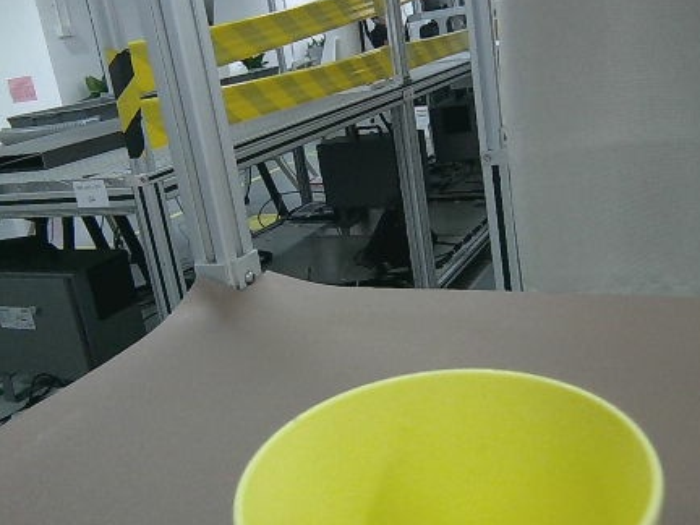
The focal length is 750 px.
<question>Is the spot at pixel x=389, y=321 farther from the camera than the spot at pixel x=614, y=83?</question>
<answer>No.</answer>
<question>Is the spot at pixel x=626, y=196 nearer than 70in to the camera or not?</question>
<answer>Yes.</answer>
<question>When you look at this picture and think about how far things are from the camera, which would you say is nearer, the spot at pixel x=569, y=279 or the spot at pixel x=195, y=386?</question>
<answer>The spot at pixel x=195, y=386.</answer>
<question>distance from camera to the spot at pixel x=589, y=221? Roughly is fine.</question>
<answer>About 31in.</answer>
<question>Is the spot at pixel x=689, y=391 at less than 10in from the camera?</question>
<answer>No.</answer>
<question>Let me check the distance from the spot at pixel x=626, y=196 to the spot at pixel x=195, y=386. Roughly is fine.</question>
<answer>About 19in.</answer>
